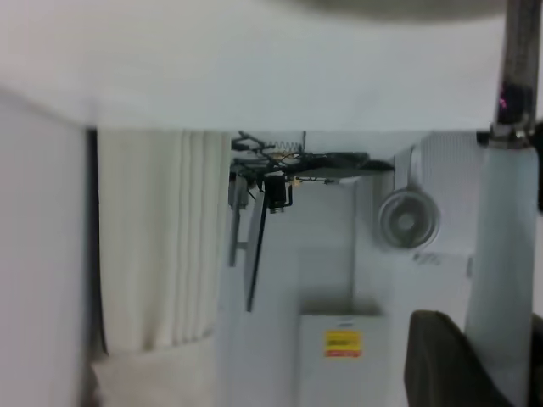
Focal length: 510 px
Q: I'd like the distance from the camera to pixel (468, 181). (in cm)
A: 236.3
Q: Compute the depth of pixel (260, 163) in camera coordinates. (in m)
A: 1.702
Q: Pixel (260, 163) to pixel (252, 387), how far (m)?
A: 1.753
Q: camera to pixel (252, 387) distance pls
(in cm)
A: 299.3
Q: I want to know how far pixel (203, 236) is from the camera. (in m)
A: 0.763
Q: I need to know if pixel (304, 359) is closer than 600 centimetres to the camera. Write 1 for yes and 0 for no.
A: 1
